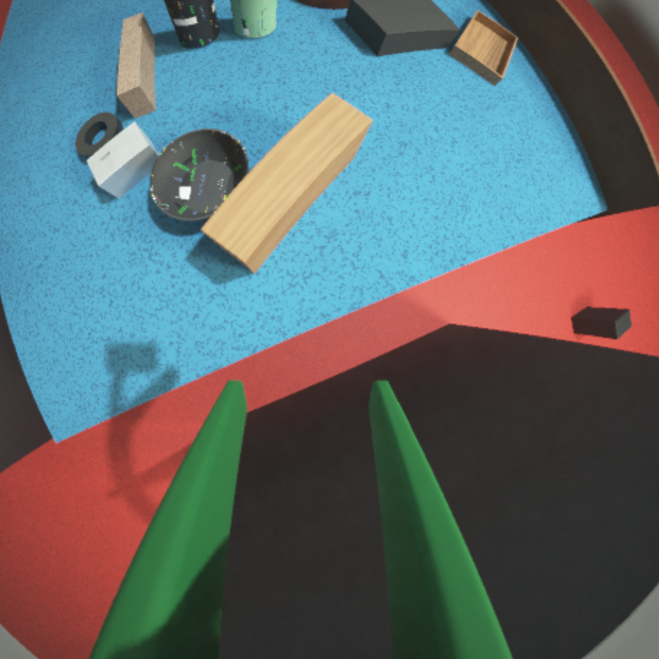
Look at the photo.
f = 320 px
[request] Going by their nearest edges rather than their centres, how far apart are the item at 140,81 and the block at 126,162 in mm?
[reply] 42 mm.
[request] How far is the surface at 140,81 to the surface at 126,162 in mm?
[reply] 101 mm.
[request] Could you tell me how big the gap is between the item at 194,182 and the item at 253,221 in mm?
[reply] 7 mm.
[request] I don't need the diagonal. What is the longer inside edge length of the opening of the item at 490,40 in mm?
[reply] 144 mm.
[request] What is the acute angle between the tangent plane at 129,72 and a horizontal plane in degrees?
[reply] 0 deg.
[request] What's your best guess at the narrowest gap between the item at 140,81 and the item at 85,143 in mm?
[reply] 17 mm.
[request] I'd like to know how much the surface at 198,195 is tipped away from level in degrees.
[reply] 0 deg.
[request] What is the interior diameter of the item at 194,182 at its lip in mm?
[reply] 90 mm.
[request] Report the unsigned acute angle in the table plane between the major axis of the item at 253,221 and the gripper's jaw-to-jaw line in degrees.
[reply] 52 deg.
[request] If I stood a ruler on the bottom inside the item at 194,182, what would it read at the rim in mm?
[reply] 37 mm.
